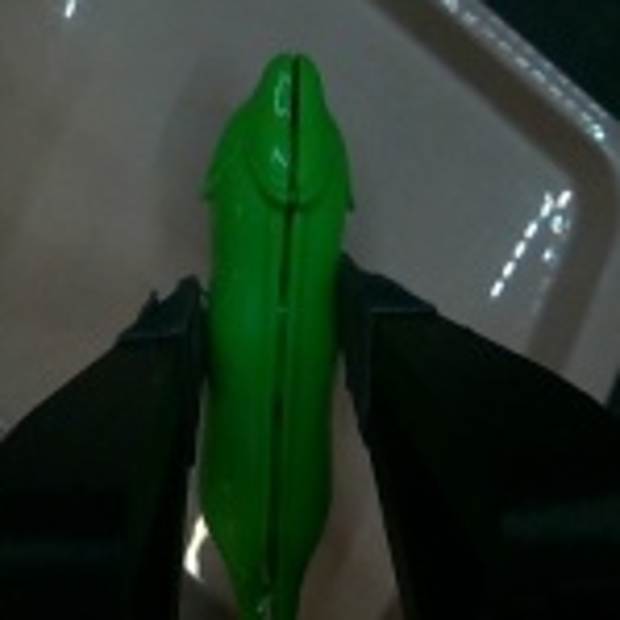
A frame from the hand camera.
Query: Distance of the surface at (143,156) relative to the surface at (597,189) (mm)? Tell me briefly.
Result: Roughly 115 mm in a straight line.
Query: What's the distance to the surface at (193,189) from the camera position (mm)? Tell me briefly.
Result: Maybe 169 mm.
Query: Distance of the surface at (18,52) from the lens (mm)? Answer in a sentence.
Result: It's about 163 mm away.
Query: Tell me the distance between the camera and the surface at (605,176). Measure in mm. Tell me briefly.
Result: About 166 mm.
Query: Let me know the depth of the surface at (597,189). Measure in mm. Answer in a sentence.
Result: I'd estimate 167 mm.
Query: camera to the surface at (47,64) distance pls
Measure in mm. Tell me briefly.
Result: 164 mm or so.
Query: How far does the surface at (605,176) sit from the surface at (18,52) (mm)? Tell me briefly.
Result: Straight line: 152 mm.
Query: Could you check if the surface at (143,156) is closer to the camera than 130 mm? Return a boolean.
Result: false
